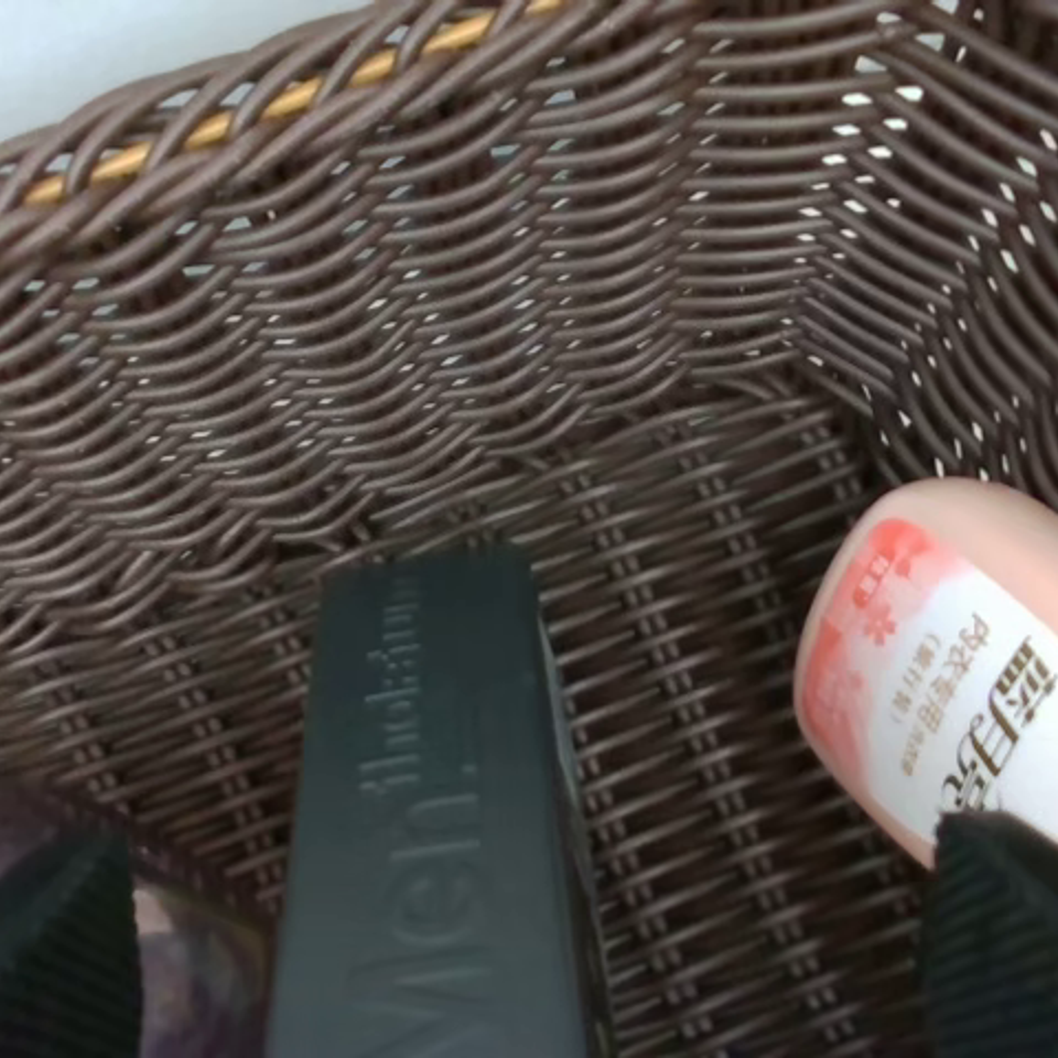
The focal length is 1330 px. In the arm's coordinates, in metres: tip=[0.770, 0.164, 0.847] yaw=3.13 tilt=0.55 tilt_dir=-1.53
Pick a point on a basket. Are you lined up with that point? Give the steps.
Basket: pixel (620, 287)
Where the gripper would land: (528, 837)
Gap right in the picture ~ 0.017 m
Gap up in the picture ~ 0.086 m
Picture right, in the arm's axes = (cos(yaw), sin(yaw)) = (cos(3.13), sin(3.13)) = (-1.000, 0.012)
Picture up, in the arm's axes = (-sin(yaw), cos(yaw)) = (-0.012, -1.000)
Move = gap right * picture right + gap up * picture up = 0.017 * (-1.000, 0.012) + 0.086 * (-0.012, -1.000) = (-0.018, -0.086) m
New position = tip + move = (0.770, 0.164) + (-0.018, -0.086) = (0.752, 0.078) m
Length of the move = sqrt((-0.018)**2 + (-0.086)**2) = 0.088 m
Lined up (within 0.02 m)? 0.088 >= 0.02, so no
